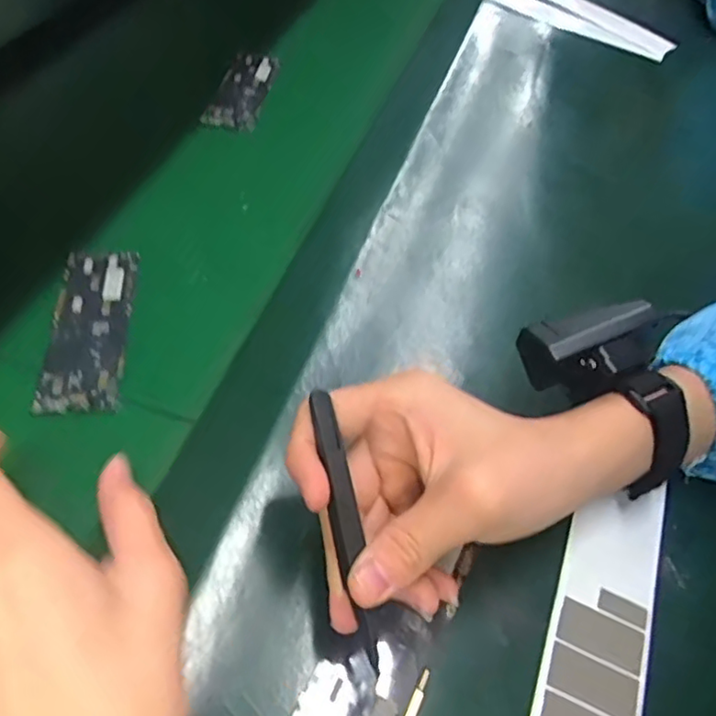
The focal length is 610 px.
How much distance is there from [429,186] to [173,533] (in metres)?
0.316

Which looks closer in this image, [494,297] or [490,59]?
[494,297]

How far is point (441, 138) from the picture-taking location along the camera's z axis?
20.22 inches

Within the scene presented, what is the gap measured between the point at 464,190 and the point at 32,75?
22.89 inches

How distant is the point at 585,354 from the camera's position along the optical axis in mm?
308

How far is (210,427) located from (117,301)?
0.115 m

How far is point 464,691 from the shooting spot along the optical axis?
10.41 inches

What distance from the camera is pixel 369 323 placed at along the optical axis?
15.33 inches

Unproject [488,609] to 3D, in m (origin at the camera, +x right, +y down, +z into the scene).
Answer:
(0.062, 0.118, 0.289)

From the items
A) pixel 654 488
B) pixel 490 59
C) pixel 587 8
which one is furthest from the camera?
pixel 587 8

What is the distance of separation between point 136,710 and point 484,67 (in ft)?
1.971

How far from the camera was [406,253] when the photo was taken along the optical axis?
42.9 cm

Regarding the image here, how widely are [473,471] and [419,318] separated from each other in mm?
176

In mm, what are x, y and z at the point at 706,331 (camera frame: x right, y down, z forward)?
(189, -14, 333)

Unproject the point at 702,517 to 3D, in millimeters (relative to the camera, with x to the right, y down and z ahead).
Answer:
(185, 86, 329)

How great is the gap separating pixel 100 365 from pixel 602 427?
0.271 m

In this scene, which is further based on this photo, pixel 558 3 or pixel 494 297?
pixel 558 3

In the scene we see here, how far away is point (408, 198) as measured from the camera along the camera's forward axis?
463mm

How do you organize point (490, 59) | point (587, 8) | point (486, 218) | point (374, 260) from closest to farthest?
point (374, 260) < point (486, 218) < point (490, 59) < point (587, 8)

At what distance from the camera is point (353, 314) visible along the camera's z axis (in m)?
0.392

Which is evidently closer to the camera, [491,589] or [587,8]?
[491,589]

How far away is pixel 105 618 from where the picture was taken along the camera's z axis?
0.205 m

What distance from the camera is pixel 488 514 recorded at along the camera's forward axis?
23.5cm
